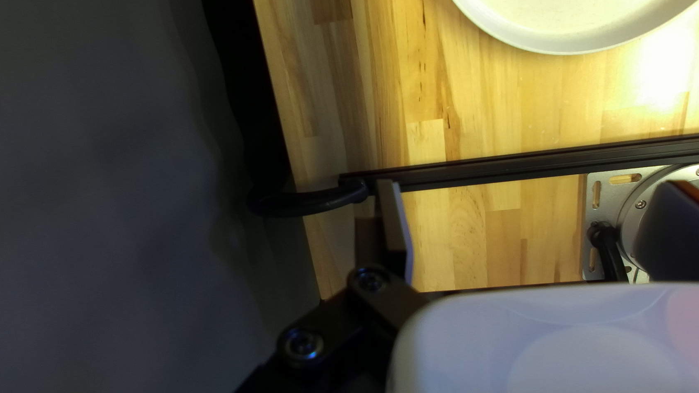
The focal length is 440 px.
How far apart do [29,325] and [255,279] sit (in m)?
0.302

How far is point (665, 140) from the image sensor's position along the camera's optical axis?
40.2 centimetres

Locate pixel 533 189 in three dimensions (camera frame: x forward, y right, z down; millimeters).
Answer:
(429, 179, -7)

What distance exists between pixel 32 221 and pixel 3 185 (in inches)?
1.10

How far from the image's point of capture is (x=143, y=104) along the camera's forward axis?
0.385m

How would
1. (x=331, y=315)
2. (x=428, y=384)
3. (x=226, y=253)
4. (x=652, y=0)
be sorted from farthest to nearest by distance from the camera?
(x=226, y=253), (x=652, y=0), (x=331, y=315), (x=428, y=384)

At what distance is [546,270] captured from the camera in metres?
0.467

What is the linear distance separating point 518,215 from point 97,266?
1.236 feet

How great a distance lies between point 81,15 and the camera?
328 millimetres

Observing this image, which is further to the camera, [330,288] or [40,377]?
[330,288]

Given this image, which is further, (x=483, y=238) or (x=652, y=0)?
(x=483, y=238)

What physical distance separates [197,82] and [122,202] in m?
0.180

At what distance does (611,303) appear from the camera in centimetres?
7.5

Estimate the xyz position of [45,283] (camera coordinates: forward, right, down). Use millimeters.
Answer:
(275, -194, 56)

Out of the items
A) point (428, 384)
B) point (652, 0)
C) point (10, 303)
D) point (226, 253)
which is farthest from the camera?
point (226, 253)

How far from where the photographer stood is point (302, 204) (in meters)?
0.398

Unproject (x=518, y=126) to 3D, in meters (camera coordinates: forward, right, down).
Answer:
(0.407, 0.156, -0.064)

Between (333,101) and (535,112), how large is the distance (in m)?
0.184

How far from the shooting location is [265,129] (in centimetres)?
53.8

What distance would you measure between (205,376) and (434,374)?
42.2cm

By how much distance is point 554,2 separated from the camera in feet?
1.177

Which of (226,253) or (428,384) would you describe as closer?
(428,384)

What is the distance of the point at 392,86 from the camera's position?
400mm
